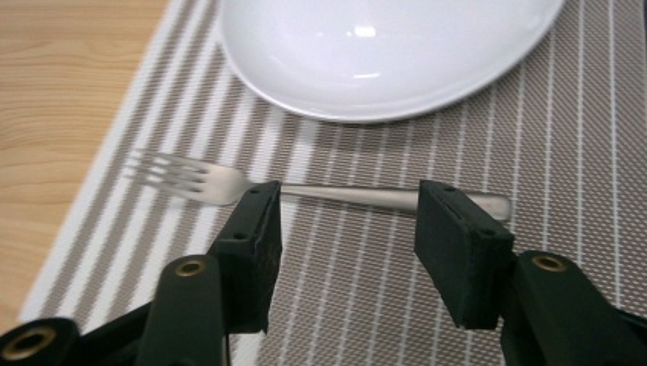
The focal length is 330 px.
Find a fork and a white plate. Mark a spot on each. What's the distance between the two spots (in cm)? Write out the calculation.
Fork: at (305, 188), depth: about 17.6 cm
White plate: at (382, 52), depth: about 19.4 cm
Gap across the image: about 9.1 cm
Depth gap = 19.4 - 17.6 = 1.8 cm
Straight-line distance = sqrt(gap across the image^2 + depth gap^2) = sqrt(9.1^2 + 1.8^2) = 9.3 cm
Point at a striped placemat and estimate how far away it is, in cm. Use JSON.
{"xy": [580, 199], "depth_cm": 14.5}
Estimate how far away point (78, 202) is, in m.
0.212
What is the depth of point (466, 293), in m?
0.074
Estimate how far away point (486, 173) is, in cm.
15.9
